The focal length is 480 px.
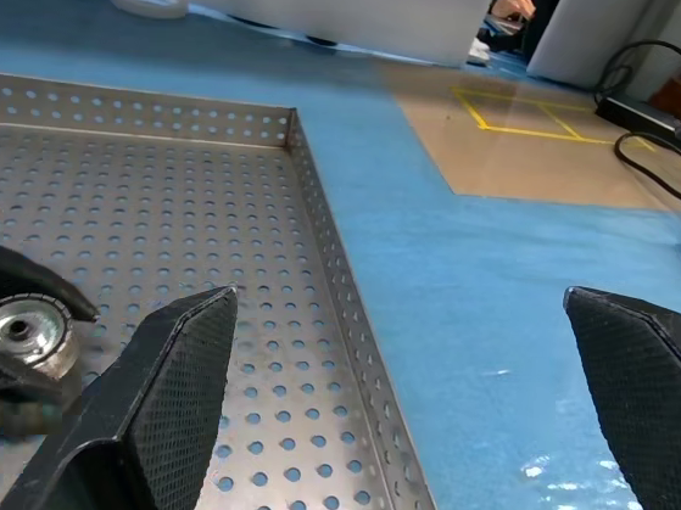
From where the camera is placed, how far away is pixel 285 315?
287 mm

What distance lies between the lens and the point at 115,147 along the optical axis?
0.382 meters

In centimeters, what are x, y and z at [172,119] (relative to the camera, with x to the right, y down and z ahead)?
(-14.2, -11.4, 40.6)

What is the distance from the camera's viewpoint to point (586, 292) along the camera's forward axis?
9.5 cm

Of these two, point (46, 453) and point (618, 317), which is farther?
point (618, 317)

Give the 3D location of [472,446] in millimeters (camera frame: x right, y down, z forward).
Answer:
(68, 100, 248)

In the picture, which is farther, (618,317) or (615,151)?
(615,151)

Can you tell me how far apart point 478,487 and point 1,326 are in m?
0.232

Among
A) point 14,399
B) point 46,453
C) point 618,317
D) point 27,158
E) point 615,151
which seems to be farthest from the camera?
point 615,151

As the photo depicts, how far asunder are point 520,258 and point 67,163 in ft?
1.177

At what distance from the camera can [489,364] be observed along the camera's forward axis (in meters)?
0.293

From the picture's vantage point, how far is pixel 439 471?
0.234m

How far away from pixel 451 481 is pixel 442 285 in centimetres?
14.2

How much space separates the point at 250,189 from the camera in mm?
381

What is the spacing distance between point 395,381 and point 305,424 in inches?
2.37

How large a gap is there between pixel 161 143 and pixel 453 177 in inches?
10.73

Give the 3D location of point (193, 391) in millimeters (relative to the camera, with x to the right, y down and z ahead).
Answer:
(-24, 22, 77)

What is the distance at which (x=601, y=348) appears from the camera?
3.49 inches

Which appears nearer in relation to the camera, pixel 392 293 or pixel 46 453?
pixel 46 453

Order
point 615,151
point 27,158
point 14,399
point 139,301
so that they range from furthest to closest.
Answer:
point 615,151 > point 27,158 > point 139,301 > point 14,399

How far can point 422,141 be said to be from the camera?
51.7 cm

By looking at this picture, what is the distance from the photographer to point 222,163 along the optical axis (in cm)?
40.2

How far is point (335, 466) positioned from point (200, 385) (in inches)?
6.42
